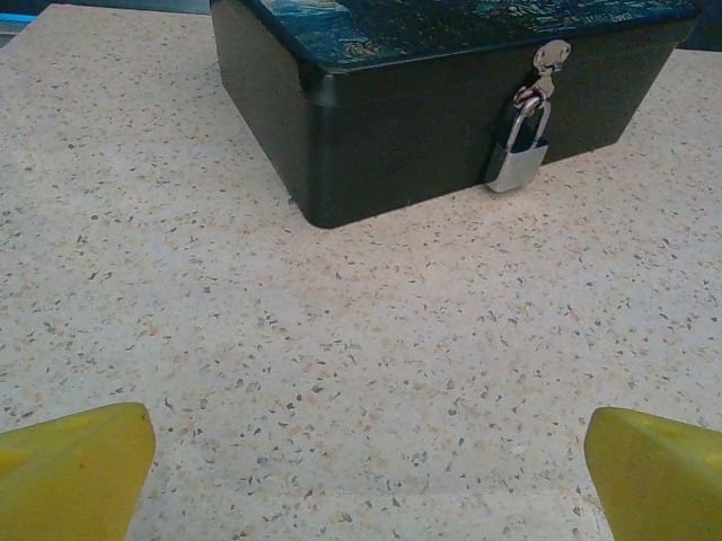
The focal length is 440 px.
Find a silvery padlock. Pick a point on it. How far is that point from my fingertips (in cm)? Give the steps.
Where the fingertips would meet: at (366, 431), depth ≈ 9.3 cm
Silvery padlock: at (512, 169), depth ≈ 24.3 cm
Forward = object depth - fingertip depth = 24.3 - 9.3 = 15.0 cm
Right of the fingertips ≈ 8.3 cm
Down from the fingertips ≈ -9.0 cm
Distance = √(forward² + right² + down²) = √(15.0² + 8.3² + (-9.0)²) = 19.4 cm
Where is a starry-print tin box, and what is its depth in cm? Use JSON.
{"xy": [381, 106], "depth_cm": 18.5}
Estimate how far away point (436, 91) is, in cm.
19.2
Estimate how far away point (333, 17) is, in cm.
19.3
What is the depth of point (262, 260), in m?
0.211
